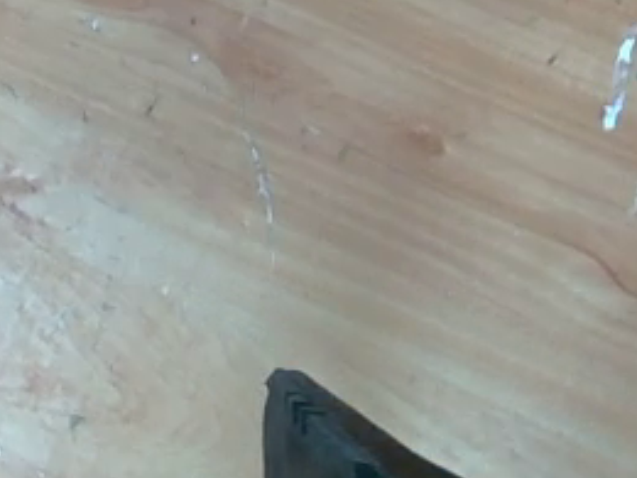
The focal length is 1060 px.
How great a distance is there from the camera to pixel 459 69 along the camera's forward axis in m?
0.281

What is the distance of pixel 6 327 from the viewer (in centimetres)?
28.0

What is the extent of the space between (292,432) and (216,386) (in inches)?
5.96

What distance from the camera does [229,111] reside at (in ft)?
0.926

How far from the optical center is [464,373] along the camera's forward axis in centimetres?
27.7

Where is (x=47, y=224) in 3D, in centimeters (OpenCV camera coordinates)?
(-7.4, -0.4, 28.2)

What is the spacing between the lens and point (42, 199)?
0.926 feet

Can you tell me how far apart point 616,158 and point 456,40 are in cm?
4.8

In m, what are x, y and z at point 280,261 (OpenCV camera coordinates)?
(-0.011, 0.006, 0.280)

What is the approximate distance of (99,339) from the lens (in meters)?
0.280

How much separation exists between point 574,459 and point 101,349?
12.1cm

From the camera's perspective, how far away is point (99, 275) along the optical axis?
0.921 ft

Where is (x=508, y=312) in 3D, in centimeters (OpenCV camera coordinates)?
(4.5, 1.8, 27.8)

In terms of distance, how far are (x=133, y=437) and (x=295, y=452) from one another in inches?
6.28

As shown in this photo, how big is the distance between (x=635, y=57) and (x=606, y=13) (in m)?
0.013

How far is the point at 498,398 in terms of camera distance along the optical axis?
0.277m

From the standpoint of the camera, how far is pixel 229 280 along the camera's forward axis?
0.280 meters
